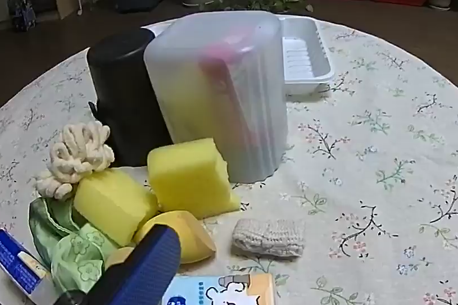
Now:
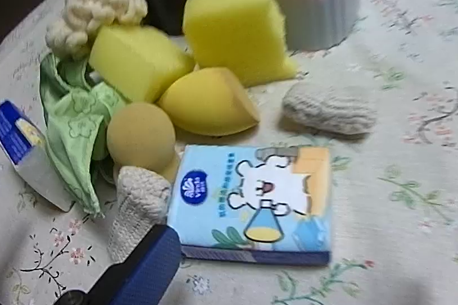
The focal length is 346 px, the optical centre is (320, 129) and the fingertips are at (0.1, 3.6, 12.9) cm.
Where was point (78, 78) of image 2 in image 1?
[66, 219]
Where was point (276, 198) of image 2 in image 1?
out of view
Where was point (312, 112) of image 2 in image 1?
[255, 244]
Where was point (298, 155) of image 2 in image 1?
[250, 281]
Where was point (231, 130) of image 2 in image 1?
[195, 259]
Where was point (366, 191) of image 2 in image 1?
[302, 299]
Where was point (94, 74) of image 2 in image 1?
[78, 215]
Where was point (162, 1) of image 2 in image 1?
[121, 136]
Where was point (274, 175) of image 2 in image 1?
[235, 297]
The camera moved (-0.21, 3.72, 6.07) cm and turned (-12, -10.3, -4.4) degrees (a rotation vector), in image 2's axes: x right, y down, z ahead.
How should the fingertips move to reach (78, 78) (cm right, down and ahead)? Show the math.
Same point in image 1: (66, 219)
Lens distortion: too large to triangulate
Estimated depth ≈ 16.7 cm
Right of the camera ≈ -14.4 cm
Down from the camera ≈ -3.0 cm
Offset = (right, down, depth) - fingertips = (-14.4, -3.0, 16.7) - (0.1, 3.6, 12.9) = (-14.5, -6.6, 3.8) cm
Between the fingers? no
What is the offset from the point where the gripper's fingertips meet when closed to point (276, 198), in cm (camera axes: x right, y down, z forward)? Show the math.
Same point in image 1: out of view, so can't triangulate
Estimated depth ≈ 14.4 cm
Right of the camera = (x - centre x) * depth / focal length = (276 - 320) * 14.4 / 346 = -1.8 cm
Down from the camera = (y - centre y) * depth / focal length = (198 - 129) * 14.4 / 346 = 2.9 cm
Offset = (right, down, depth) - fingertips = (-1.8, 2.9, 14.4) - (0.1, 3.6, 12.9) = (-1.9, -0.7, 1.5) cm
Between the fingers? no
